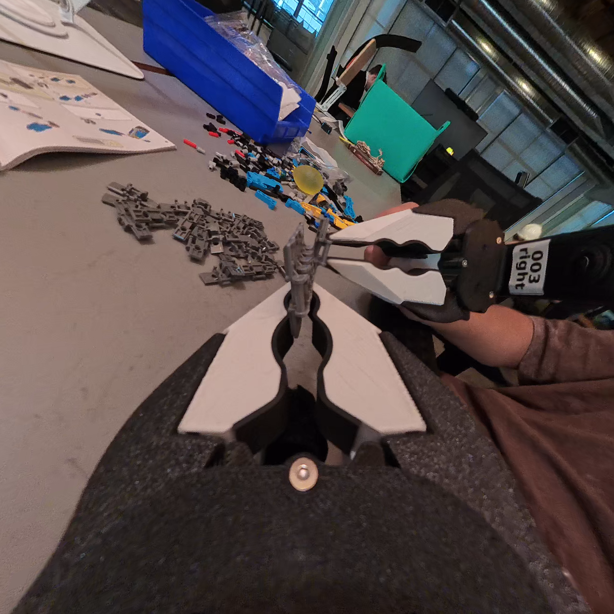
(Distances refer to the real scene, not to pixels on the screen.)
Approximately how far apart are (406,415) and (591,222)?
24.609 ft

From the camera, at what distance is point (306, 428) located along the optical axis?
0.177 meters

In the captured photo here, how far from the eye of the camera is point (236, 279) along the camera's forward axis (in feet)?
0.769

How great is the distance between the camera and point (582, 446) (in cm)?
29.9

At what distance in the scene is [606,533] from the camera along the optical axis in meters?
0.243

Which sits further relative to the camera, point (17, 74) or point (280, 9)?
point (280, 9)

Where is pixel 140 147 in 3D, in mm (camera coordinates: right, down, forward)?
(-179, -171, 277)

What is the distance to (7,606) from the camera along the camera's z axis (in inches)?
3.30

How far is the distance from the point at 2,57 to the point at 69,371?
13.67 inches

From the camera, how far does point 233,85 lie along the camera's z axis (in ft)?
1.496

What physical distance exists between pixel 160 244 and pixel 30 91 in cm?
19.0

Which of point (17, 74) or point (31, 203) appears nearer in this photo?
point (31, 203)

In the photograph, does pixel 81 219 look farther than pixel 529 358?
No

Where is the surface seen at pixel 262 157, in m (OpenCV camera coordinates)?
(-0.078, -0.263, 0.453)

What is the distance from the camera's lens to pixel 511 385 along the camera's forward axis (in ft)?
1.452

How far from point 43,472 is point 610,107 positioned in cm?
622.7

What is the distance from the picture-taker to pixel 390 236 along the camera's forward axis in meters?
0.169

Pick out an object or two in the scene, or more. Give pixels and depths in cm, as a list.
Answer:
- open instruction booklet (66,116): 23.6 cm
- green bin (389,136): 124.7 cm
- blue bin (212,76): 45.8 cm
- loose grey links (196,229): 23.6 cm
- grey desk (83,299): 15.5 cm
